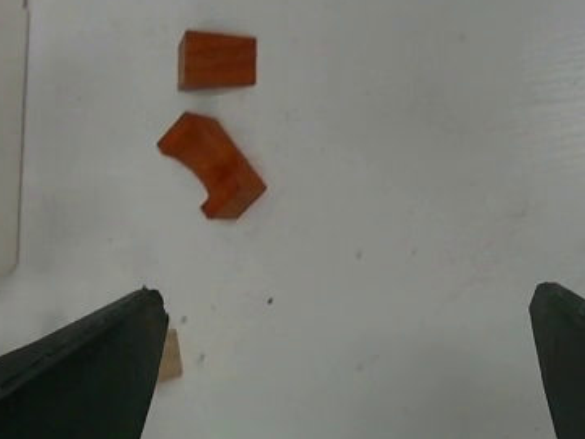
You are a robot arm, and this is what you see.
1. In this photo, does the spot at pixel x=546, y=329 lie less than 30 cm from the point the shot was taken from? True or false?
true
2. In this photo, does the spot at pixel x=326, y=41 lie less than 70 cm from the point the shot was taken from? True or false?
true
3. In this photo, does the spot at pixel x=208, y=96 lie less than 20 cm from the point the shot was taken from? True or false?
false
